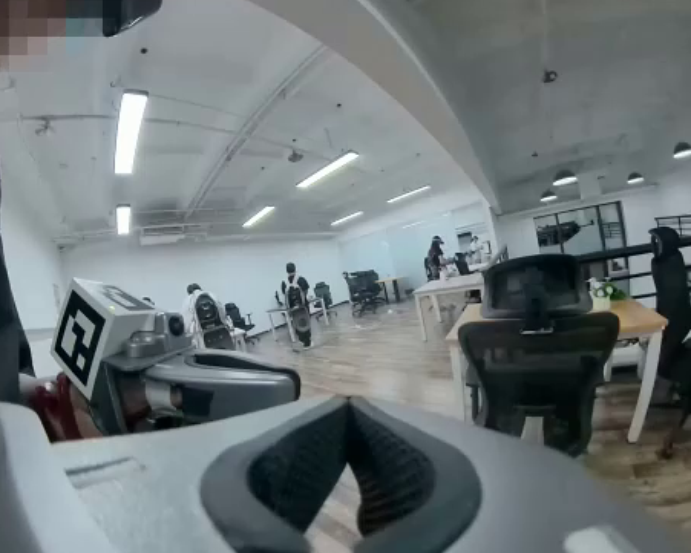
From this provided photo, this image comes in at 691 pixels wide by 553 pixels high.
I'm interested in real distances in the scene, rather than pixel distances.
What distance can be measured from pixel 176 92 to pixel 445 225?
637.3cm

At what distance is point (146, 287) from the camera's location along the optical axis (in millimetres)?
4433

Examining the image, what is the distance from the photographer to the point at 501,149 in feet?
14.871

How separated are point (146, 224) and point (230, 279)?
2.438m

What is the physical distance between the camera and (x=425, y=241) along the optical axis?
6.235 metres

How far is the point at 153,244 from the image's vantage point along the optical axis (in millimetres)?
4481

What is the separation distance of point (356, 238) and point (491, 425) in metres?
6.038

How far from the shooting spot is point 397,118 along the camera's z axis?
358.0 centimetres

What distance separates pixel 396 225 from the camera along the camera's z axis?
6330 millimetres

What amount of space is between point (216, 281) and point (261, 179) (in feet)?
9.116

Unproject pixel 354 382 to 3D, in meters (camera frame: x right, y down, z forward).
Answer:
(0.109, 1.278, 2.637)

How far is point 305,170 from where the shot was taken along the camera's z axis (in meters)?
4.845

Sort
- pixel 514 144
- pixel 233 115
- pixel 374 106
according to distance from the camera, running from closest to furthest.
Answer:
pixel 233 115
pixel 374 106
pixel 514 144

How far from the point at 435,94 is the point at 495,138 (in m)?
4.511

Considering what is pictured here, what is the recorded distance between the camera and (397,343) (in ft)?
11.669

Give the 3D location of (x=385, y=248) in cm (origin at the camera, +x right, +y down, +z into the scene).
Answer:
(111.9, -77.8, 641.3)

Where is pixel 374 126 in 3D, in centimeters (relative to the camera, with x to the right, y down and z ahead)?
(51.5, -270.6, 373.7)

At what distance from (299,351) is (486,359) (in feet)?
13.022

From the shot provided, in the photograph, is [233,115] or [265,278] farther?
[265,278]

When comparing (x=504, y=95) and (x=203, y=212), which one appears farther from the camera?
(x=203, y=212)

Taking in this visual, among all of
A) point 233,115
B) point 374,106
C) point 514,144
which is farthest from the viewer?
point 514,144

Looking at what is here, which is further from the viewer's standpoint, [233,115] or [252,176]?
[252,176]

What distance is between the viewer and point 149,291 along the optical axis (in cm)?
446.3
